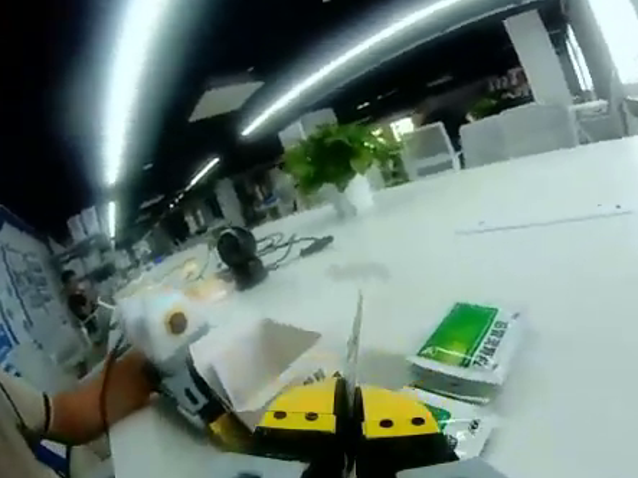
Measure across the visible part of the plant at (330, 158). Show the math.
Physical size ≈ 28.1 cm
Opposite edges: (294, 179), (374, 134)
Size in pixels = √((374 - 294)² + (179 - 134)²) = 92 px
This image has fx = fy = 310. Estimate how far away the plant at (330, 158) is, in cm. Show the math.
Distance from the camera = focal length × physical size / size in pixels = 310 × 28.1 / 92 = 94.7 cm
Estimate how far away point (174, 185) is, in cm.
467.5
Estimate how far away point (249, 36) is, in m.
2.545
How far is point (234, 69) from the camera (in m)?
3.036
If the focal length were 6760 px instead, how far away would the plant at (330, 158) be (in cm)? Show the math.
Distance from the camera = focal length × physical size / size in pixels = 6760 × 28.1 / 92 = 2064.7 cm
